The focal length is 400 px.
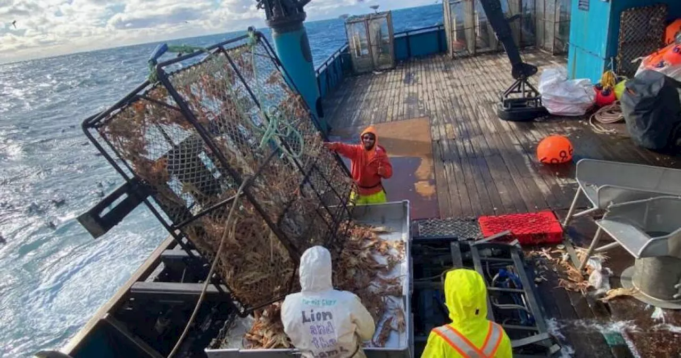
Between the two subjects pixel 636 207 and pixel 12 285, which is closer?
pixel 636 207

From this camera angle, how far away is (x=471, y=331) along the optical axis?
2418 millimetres

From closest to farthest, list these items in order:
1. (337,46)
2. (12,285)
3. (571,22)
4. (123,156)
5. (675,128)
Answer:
(123,156) → (675,128) → (571,22) → (12,285) → (337,46)

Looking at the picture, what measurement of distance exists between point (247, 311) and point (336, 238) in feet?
3.59

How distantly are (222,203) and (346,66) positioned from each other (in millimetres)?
14925

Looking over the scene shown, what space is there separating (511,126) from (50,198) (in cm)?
1933

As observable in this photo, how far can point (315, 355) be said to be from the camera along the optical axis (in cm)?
274

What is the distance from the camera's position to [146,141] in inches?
118

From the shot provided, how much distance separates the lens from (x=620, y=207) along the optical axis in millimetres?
3896

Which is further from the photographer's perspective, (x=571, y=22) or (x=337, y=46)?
(x=337, y=46)

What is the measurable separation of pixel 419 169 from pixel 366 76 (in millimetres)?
9512

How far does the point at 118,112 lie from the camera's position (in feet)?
9.29

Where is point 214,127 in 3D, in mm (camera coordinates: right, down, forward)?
(-1051, -431, 3314)

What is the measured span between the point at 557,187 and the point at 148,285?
5.81 m

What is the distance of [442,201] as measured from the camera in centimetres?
626

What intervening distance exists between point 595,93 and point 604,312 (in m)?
6.14

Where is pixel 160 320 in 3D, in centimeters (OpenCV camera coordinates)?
(-221, 173, 488)

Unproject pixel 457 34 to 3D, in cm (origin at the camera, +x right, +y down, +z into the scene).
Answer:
(486, -596, 1652)

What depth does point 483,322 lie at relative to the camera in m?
2.47

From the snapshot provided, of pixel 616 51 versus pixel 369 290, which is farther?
pixel 616 51

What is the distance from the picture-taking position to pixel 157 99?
2957 mm

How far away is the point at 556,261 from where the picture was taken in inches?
180

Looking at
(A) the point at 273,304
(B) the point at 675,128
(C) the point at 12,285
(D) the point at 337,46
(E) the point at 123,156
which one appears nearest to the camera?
(E) the point at 123,156
